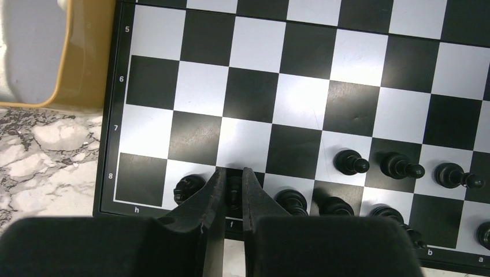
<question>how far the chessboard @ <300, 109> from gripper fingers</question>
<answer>approx. 5.6 centimetres</answer>
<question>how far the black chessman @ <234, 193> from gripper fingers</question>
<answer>approx. 1.2 centimetres</answer>
